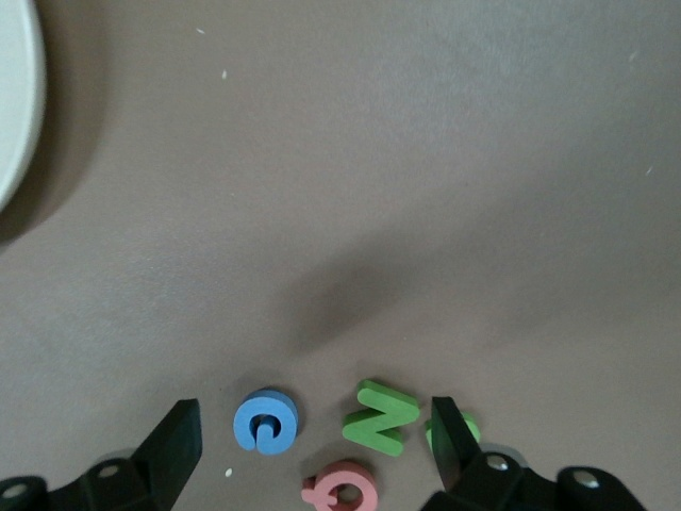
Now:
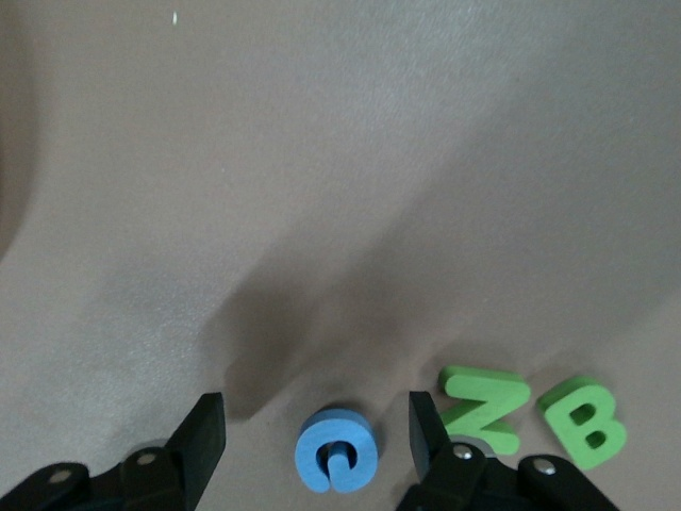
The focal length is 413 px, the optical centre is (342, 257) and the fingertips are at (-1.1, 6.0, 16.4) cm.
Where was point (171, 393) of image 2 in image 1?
[153, 348]
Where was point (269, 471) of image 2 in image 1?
[212, 424]
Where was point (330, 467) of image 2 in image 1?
[258, 433]
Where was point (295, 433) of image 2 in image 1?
[239, 401]
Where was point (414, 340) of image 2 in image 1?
[344, 354]
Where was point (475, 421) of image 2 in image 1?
[373, 425]
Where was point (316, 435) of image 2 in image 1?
[253, 407]
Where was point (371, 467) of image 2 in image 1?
[289, 440]
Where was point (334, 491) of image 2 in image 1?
[257, 451]
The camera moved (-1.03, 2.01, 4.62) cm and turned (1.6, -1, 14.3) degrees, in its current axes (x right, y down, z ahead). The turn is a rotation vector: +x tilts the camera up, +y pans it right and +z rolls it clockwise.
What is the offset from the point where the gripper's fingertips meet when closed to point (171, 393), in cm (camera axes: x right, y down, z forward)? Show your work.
In image 1: (153, 348)
Lens distortion: small, but the shift is too small to rely on once the turn is undone
Estimated depth ≈ 15.9 cm
Right of the camera = (x - centre x) × depth / focal length = (171 - 342) × 15.9 / 413 = -6.6 cm
Down from the camera = (y - centre y) × depth / focal length = (393 - 257) × 15.9 / 413 = 5.2 cm
Offset = (right, down, depth) - fingertips = (-6.6, 5.2, 15.9) - (-1.1, 6.0, 16.4) = (-5.5, -0.8, -0.5) cm
Between the fingers? no
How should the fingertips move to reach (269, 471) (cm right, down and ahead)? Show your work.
In image 1: (212, 424)
Lens distortion: small
Without the rotation = (212, 424) rotated by (-1.6, 1, -14.3) degrees = (265, 463)
Disparity in y = 463 - 471 = -8 px, too small to triangulate
Estimated depth ≈ 16.5 cm
Right of the camera = (x - centre x) × depth / focal length = (269 - 342) × 16.5 / 413 = -2.9 cm
Down from the camera = (y - centre y) × depth / focal length = (471 - 257) × 16.5 / 413 = 8.5 cm
Offset = (right, down, depth) - fingertips = (-2.9, 8.5, 16.5) - (-1.1, 6.0, 16.4) = (-1.8, 2.5, 0.1) cm
Between the fingers? no
